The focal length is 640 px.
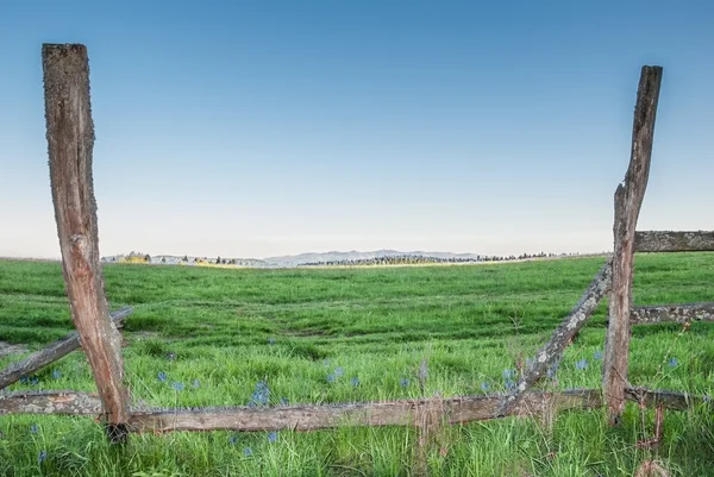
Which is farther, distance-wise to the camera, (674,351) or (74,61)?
(674,351)

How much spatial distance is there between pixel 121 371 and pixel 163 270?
33874 millimetres

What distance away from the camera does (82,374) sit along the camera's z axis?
10992mm

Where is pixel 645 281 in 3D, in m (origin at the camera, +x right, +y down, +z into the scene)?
(12.34, 1.83, 27.33)

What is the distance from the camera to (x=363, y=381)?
25.1 feet

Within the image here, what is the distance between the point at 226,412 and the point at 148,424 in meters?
0.61

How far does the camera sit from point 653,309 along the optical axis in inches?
215

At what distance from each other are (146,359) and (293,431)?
7.14 metres

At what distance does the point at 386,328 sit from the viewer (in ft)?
58.6

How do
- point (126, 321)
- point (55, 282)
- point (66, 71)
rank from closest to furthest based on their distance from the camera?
point (66, 71)
point (126, 321)
point (55, 282)

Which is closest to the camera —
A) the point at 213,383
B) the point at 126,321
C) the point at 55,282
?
the point at 213,383

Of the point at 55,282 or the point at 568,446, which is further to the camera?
the point at 55,282

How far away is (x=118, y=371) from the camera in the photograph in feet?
15.9

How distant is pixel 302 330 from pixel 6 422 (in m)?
12.7

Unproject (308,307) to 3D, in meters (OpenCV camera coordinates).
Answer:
(-1.76, 2.52, 23.31)

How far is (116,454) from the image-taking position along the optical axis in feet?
15.9

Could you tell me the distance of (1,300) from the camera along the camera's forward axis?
872 inches

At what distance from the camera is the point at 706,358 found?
8.57 m

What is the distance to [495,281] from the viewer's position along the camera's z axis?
98.9 ft

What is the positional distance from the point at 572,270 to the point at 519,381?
3091 centimetres

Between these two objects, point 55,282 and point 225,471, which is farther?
point 55,282

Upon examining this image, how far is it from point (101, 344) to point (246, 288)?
24.7 meters

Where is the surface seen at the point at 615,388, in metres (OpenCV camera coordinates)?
(2.17, 1.26, 5.35)
